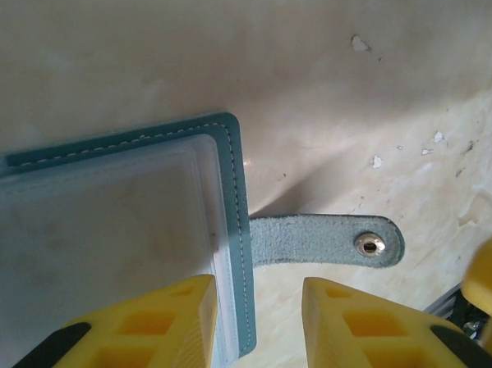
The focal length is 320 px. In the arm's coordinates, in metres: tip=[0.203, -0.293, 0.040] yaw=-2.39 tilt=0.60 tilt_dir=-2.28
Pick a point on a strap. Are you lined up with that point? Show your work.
Strap: at (328, 241)
Going straight down, the gripper lands at: (222, 252)
Error right in the image ≈ 0.035 m
Error up in the image ≈ 0.000 m
Image right, in the arm's axes = (cos(yaw), sin(yaw)) = (cos(-2.39), sin(-2.39)) = (-0.731, -0.683)
Image up, in the arm's axes = (-sin(yaw), cos(yaw)) = (0.683, -0.731)
Move = error right × image right + error up × image up = 0.035 × (-0.731, -0.683) + 0.000 × (0.683, -0.731) = (-0.026, -0.024) m
New position = tip + move = (0.203, -0.293) + (-0.026, -0.024) = (0.177, -0.317) m
Length of the move = √((-0.026)² + (-0.024)²) = 0.035 m
Lined up (within 0.02 m)? 0.035 ≥ 0.02, so no
